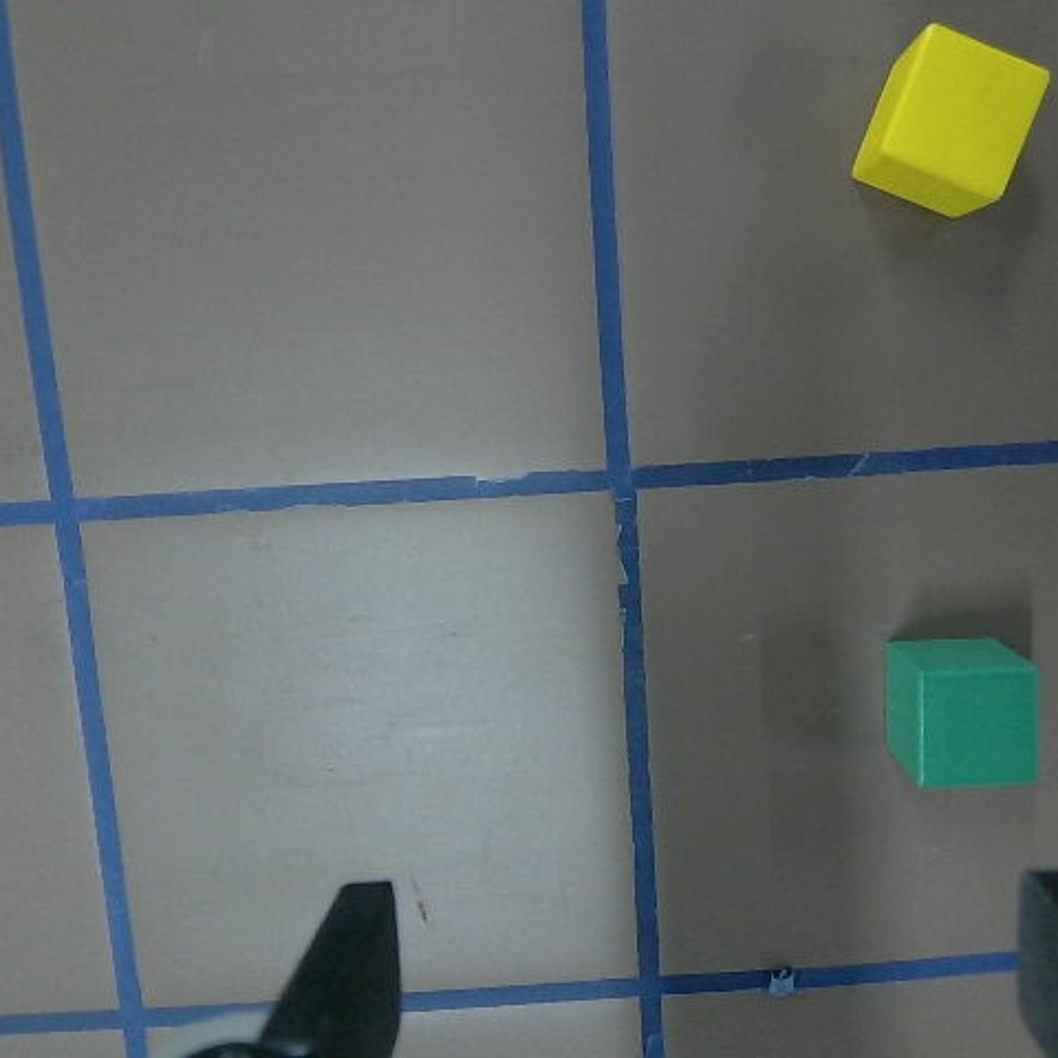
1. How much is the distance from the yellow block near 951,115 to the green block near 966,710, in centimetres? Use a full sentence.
The distance separating the yellow block near 951,115 and the green block near 966,710 is roughly 22.8 cm.
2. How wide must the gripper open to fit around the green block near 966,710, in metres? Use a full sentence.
For the green block near 966,710, the width is 0.062 m.
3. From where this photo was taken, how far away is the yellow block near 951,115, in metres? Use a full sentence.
The yellow block near 951,115 appears at a camera distance of 0.377 m.
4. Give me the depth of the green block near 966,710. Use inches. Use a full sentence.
In this image, the depth of the green block near 966,710 is roughly 16.1 in.
